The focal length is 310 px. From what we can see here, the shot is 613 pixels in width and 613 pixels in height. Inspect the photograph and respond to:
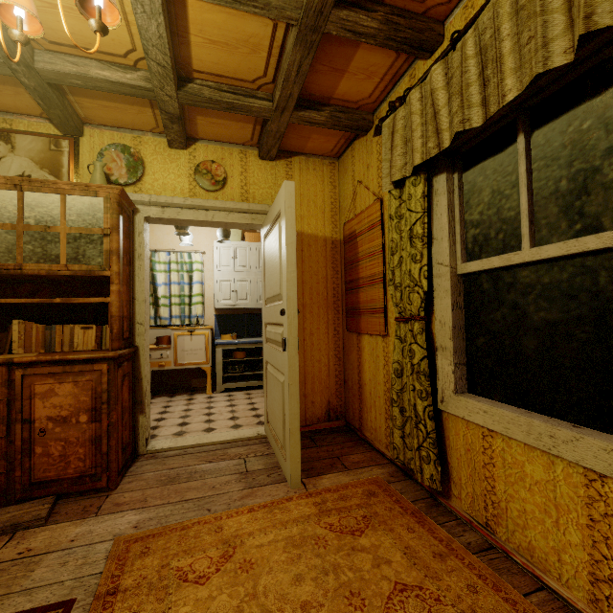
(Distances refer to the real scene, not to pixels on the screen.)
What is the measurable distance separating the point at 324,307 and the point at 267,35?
2227 mm

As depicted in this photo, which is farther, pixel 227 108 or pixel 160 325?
pixel 160 325

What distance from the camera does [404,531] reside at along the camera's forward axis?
65.0 inches

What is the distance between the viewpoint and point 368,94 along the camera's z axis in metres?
2.42

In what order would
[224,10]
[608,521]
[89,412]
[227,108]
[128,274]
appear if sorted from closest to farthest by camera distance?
[608,521], [224,10], [89,412], [227,108], [128,274]

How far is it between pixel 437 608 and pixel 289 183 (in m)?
2.33

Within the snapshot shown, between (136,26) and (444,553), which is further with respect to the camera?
(136,26)

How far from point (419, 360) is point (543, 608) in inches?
44.9

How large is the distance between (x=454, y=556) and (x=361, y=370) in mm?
1576

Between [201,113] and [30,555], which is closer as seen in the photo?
[30,555]

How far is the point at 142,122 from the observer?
2.70m

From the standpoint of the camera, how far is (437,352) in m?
1.89

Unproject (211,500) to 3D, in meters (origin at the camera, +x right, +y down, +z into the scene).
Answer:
(-0.62, 1.26, 2.00)

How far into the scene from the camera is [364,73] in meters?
2.21

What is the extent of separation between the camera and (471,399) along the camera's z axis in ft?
5.50

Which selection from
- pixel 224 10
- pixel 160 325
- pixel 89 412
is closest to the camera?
pixel 224 10

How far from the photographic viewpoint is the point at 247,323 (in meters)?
5.62

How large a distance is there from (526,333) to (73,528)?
2667 millimetres

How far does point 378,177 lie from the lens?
2.58m

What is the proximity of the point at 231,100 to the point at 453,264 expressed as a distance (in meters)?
2.00

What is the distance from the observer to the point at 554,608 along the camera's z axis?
4.00ft

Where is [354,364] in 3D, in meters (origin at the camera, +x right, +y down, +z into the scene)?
(0.48, 0.58, 3.06)

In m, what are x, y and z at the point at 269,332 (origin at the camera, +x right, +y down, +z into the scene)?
(-0.33, 0.24, 2.76)
